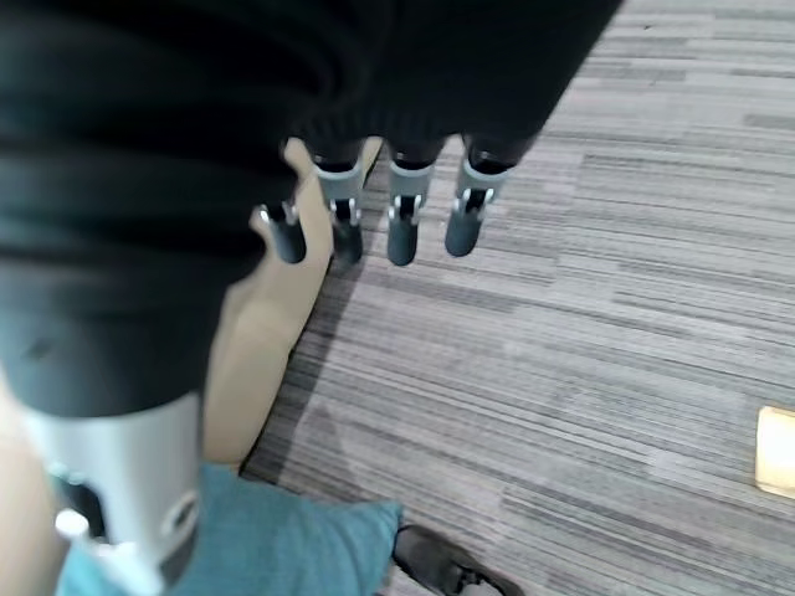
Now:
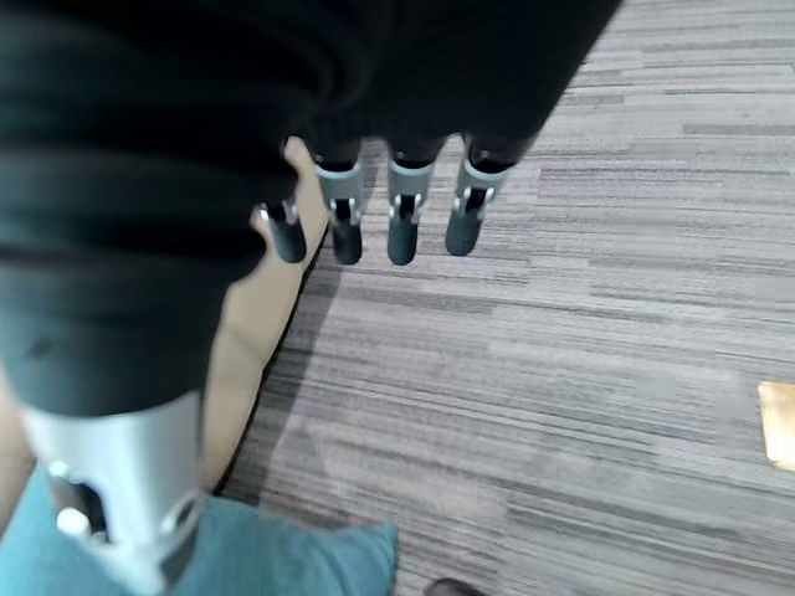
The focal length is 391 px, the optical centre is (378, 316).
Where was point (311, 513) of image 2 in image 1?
[327, 485]
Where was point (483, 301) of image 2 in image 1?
[505, 298]
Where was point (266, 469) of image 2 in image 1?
[290, 442]
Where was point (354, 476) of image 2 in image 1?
[367, 456]
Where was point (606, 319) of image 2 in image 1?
[624, 329]
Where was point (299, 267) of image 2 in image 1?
[327, 251]
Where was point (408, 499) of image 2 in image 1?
[415, 481]
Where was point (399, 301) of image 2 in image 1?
[421, 290]
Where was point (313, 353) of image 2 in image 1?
[336, 337]
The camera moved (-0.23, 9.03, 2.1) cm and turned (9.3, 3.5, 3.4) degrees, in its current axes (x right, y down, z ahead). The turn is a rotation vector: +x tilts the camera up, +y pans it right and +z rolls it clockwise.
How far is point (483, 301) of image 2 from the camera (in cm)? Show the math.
In image 1: (505, 298)
Lens distortion: small
With the camera's turn undone = (505, 298) rotated by (-9.3, -3.5, -3.4) degrees = (480, 355)
Shift in y = 355 - 301 = 54 px
Pixels from centre = 355 - 316 = 39 px
Depth = (focal length × move down - pixels from centre × move ahead) / shift = (391 × 9.03 - 39 × 2.1) / 54 = (3530.73 - 81.9) / 54 = 3448.83 / 54 = 63.9 cm
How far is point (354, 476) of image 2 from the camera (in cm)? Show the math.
In image 1: (367, 456)
Lens distortion: small
With the camera's turn undone = (367, 456) rotated by (-9.3, -3.5, -3.4) degrees = (352, 534)
Shift in y = 534 - 476 = 58 px
Pixels from centre = 534 - 316 = 218 px
Depth = (focal length × move down - pixels from centre × move ahead) / shift = (391 × 9.03 - 218 × 2.1) / 58 = (3530.73 - 457.8) / 58 = 3072.93 / 58 = 53.0 cm
